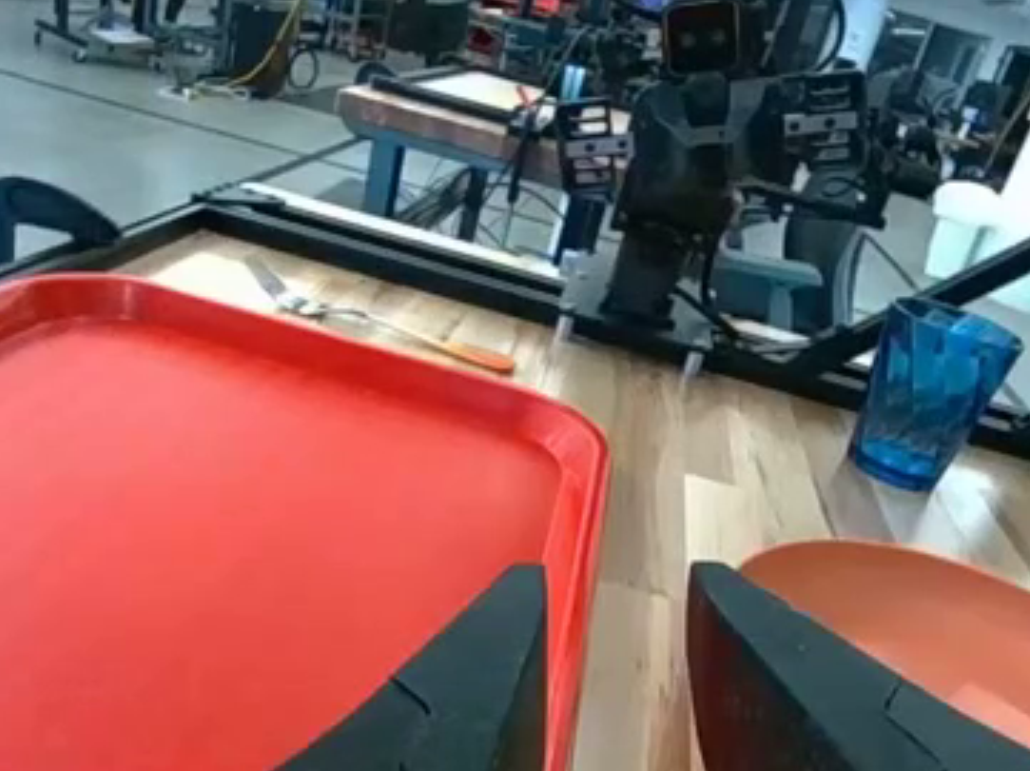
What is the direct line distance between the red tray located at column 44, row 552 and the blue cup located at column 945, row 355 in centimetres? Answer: ~52.5 centimetres.
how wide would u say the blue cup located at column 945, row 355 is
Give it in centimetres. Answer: ~7.3 centimetres.
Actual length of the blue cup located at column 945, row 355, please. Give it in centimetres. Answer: ~12.9 centimetres.
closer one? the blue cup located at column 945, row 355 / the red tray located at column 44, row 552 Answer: The red tray.
